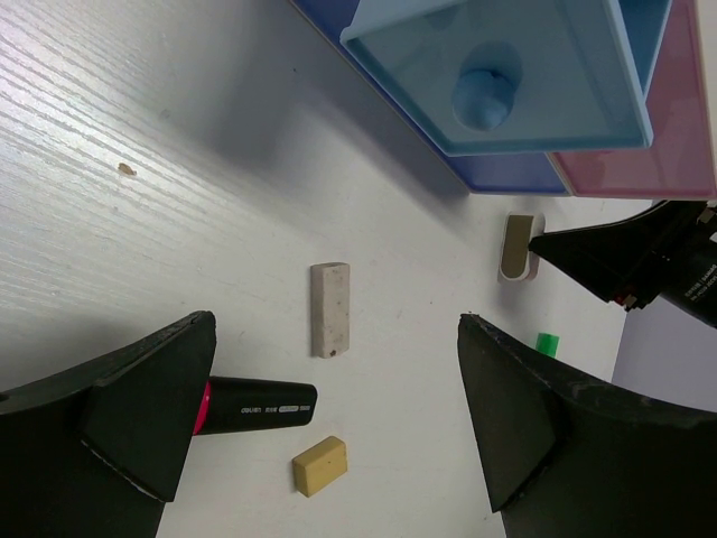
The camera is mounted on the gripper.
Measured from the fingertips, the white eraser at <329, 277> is 10.1 cm away.
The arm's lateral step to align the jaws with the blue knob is 4.6 cm to the right.
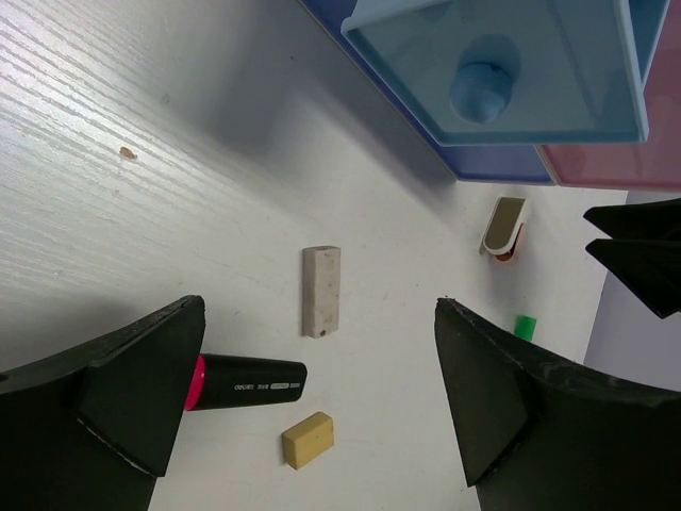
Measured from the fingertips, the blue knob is 8.8 cm away.
